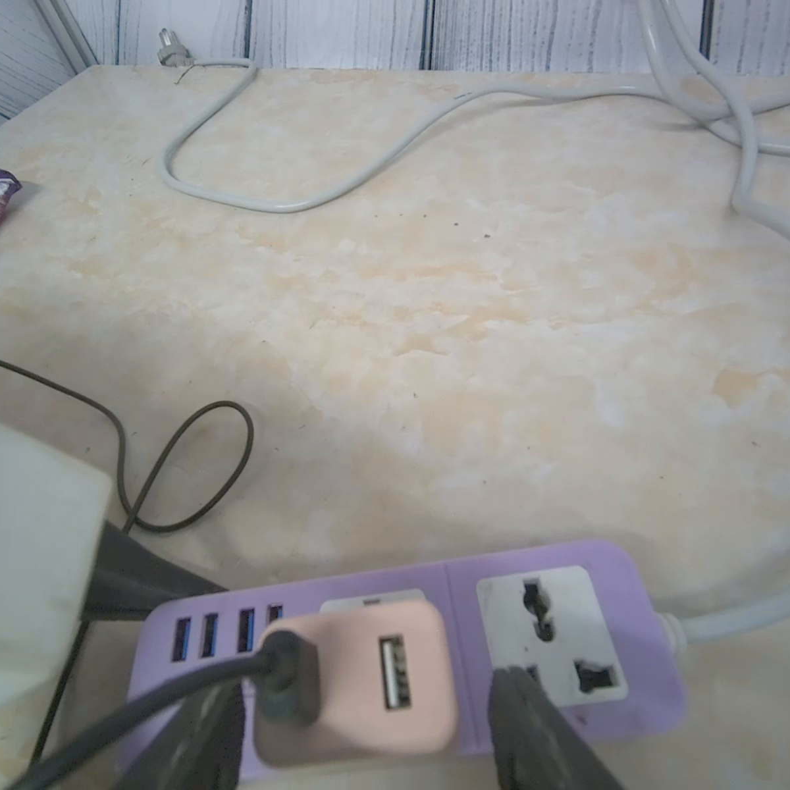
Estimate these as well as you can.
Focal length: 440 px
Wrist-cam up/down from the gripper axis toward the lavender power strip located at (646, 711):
down
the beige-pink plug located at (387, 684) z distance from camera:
84 mm
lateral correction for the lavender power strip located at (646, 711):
right
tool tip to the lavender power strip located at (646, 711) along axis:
5 mm
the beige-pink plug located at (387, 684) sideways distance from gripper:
4 mm to the right
